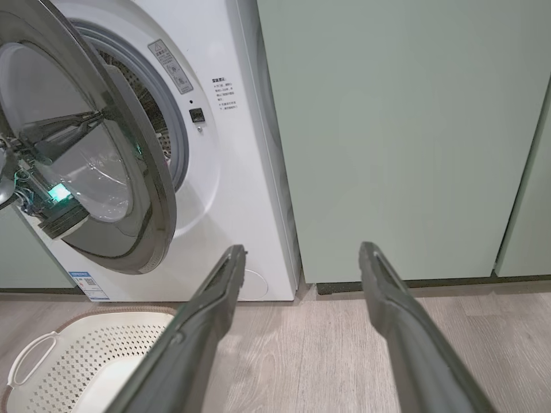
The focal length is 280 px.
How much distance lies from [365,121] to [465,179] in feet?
0.703

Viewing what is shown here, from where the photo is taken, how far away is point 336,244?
0.590m

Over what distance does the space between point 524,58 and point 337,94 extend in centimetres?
27.2

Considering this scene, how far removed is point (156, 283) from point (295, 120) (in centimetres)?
56.5

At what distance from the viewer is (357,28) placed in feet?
1.230

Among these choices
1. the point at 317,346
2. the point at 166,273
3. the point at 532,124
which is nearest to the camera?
the point at 532,124

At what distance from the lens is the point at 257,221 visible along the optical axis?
1.898 feet

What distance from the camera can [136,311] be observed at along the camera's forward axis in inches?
24.04

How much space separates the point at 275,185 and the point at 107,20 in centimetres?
37.0

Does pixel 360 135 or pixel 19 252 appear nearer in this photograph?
pixel 360 135

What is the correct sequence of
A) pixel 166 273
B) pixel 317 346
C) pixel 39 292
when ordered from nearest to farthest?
pixel 317 346
pixel 166 273
pixel 39 292

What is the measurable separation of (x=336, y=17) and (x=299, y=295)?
0.621 metres

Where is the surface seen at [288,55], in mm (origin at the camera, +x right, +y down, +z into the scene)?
(20, -221, 407)

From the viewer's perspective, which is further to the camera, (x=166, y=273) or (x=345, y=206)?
(x=166, y=273)

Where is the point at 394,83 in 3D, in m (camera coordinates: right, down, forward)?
(0.178, -0.185, 0.406)

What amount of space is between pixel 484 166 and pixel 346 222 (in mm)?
263

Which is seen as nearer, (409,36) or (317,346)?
(409,36)

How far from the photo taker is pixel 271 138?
0.500m

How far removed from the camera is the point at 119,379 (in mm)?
634

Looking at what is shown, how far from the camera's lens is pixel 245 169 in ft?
1.694

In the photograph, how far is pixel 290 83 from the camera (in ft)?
1.404

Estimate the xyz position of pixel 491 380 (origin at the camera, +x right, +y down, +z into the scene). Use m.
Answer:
(0.406, 0.329, 0.484)

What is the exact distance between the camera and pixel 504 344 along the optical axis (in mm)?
534
